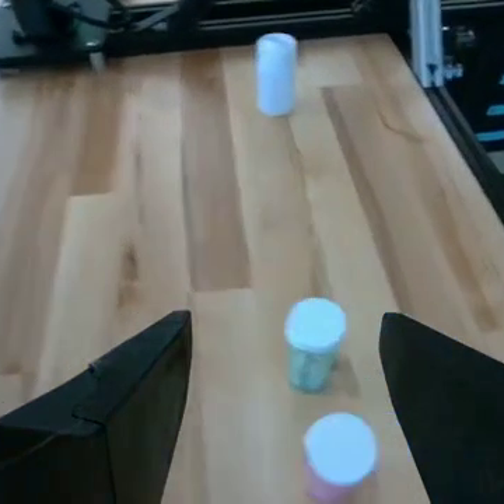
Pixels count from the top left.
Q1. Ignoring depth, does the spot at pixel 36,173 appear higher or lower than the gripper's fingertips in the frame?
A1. The spot at pixel 36,173 is higher in the frame.

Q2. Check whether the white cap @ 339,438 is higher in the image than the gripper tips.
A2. No.

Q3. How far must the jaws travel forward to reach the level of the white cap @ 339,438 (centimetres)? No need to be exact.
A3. Something like 5cm.

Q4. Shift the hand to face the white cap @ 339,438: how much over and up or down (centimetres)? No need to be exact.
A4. The move is 2cm right and 7cm down.

